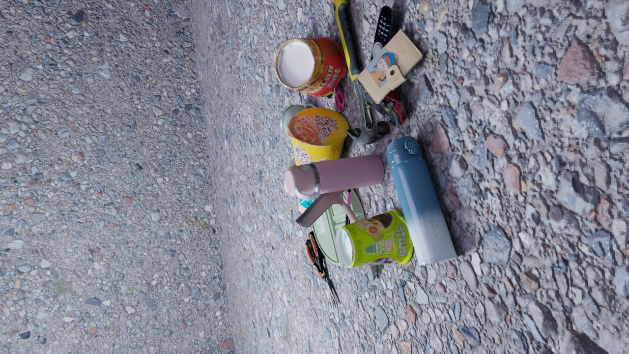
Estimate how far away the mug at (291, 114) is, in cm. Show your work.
Edges: (282, 128), (311, 104)
Physical size across the line of sight ≈ 10.1 cm
Size in pixels = √((311 - 282)² + (128 - 104)²) = 38 px
Focal length ≈ 450 px
Distance from the camera = focal length × physical size / size in pixels = 450 × 10.1 / 38 = 119.6 cm
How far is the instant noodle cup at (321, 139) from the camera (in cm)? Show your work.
Edges: (285, 129), (349, 129)
Physical size across the line of sight ≈ 15.0 cm
Size in pixels = 349 - 285 = 64 px
Distance from the camera = focal length × physical size / size in pixels = 450 × 15.0 / 64 = 105.5 cm
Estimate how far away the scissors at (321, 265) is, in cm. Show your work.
Edges: (308, 234), (338, 301)
Physical size across the line of sight ≈ 21.3 cm
Size in pixels = √((338 - 308)² + (301 - 234)²) = 73 px
Distance from the camera = focal length × physical size / size in pixels = 450 × 21.3 / 73 = 131.3 cm
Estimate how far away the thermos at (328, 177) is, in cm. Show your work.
Edges: (285, 186), (384, 167)
Physical size across the line of sight ≈ 20.3 cm
Size in pixels = √((384 - 285)² + (186 - 167)²) = 101 px
Distance from the camera = focal length × physical size / size in pixels = 450 × 20.3 / 101 = 90.4 cm
